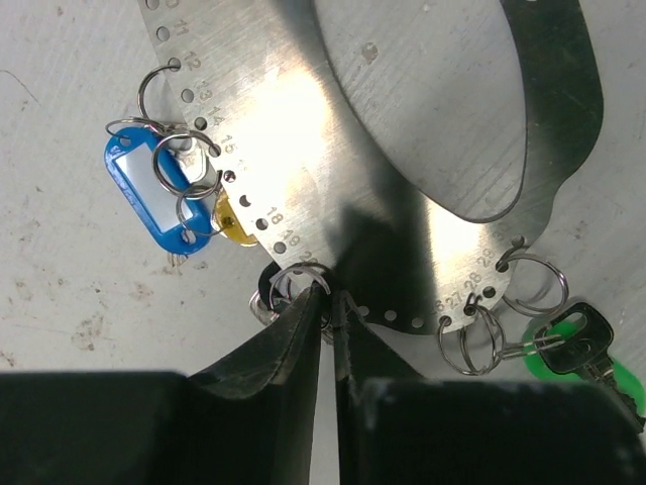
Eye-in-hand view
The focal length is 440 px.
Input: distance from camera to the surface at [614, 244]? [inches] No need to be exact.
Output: Its depth is about 5 in.
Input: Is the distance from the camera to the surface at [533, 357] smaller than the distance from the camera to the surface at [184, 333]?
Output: yes
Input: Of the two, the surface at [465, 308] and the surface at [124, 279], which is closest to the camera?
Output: The surface at [465, 308] is closest.
